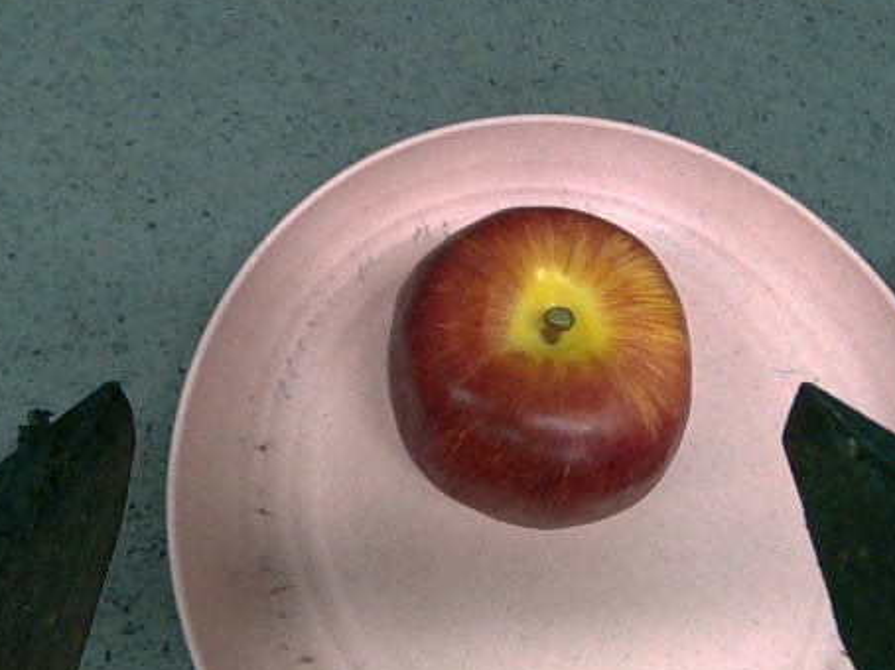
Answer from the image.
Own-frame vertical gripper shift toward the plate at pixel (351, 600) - Down.
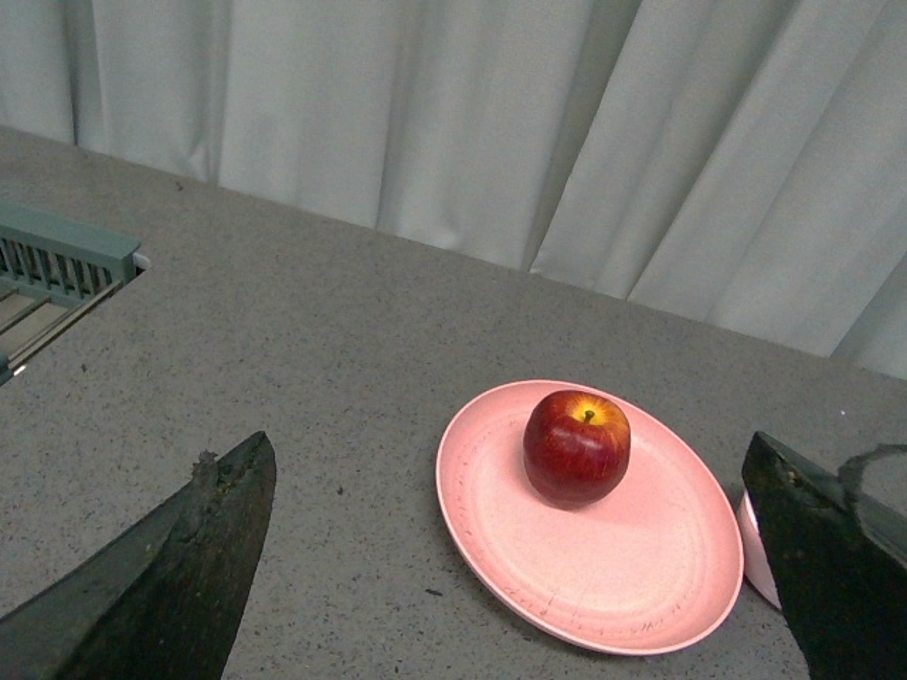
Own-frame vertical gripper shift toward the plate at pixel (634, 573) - Down.
